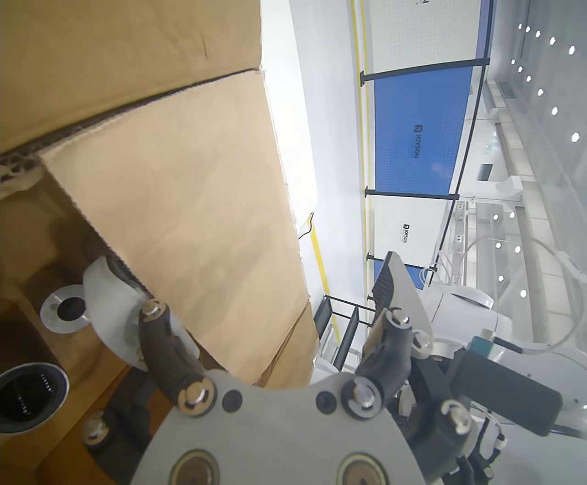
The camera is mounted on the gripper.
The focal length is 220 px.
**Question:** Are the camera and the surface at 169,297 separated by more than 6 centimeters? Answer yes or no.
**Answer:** Yes

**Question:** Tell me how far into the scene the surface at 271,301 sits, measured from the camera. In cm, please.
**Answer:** 19.5 centimeters

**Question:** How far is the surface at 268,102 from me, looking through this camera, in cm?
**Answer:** 13.1 centimeters

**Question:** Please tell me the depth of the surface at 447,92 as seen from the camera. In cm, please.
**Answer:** 200.3 centimeters

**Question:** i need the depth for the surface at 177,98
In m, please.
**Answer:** 0.085 meters

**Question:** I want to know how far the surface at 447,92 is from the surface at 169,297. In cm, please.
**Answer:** 296.0 centimeters

